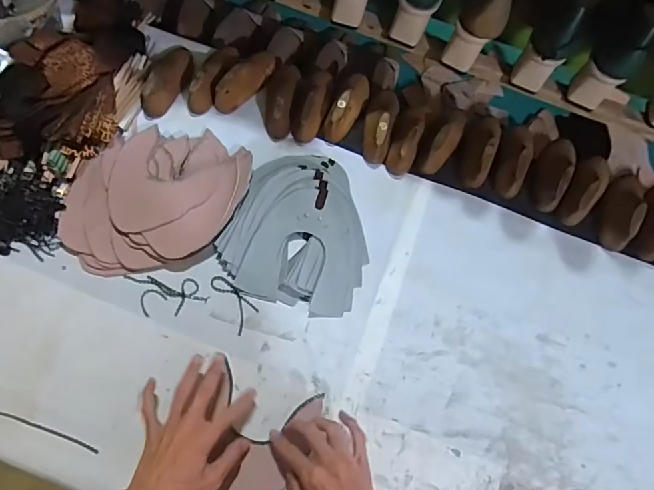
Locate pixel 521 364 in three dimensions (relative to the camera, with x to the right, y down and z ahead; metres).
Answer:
(0.266, 0.165, 0.678)

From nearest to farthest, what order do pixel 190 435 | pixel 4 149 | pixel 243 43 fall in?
1. pixel 190 435
2. pixel 4 149
3. pixel 243 43

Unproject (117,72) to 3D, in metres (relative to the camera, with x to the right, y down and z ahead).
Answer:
(-0.332, -0.274, 0.728)

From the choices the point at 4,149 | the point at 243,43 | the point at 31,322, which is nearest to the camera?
the point at 31,322

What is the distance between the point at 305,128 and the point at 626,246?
527 millimetres

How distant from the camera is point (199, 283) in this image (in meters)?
0.66

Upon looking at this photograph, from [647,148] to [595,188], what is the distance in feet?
1.24

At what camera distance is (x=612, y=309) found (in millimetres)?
722

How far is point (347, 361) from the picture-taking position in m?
0.65

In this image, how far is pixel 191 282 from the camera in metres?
0.66

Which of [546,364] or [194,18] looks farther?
[194,18]

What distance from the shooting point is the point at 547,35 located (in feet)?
2.19

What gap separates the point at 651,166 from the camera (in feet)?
3.23

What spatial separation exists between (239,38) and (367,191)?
0.40 m

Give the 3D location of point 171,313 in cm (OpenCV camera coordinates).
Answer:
(-21.5, 9.5, 64.0)

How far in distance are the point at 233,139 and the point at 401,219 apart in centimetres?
29.4

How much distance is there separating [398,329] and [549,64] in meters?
0.41

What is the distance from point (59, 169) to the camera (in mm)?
671

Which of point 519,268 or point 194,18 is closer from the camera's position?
point 519,268

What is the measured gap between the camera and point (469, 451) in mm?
627

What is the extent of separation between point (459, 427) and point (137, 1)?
3.006 feet

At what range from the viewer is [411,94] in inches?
38.52

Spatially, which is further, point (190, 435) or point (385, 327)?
point (385, 327)
